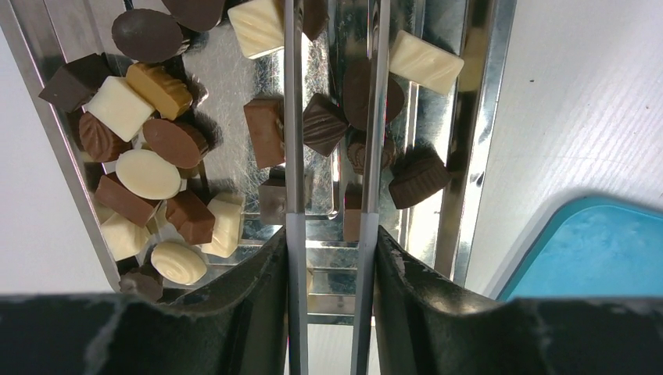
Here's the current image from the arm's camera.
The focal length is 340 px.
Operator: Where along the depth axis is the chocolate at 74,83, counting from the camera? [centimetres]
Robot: approx. 17.1 centimetres
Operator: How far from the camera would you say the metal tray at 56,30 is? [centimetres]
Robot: approx. 18.3 centimetres
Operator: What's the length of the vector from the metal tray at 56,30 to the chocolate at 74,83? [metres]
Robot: approx. 0.039 metres
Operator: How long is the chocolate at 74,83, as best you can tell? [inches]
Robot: approx. 1.4 inches
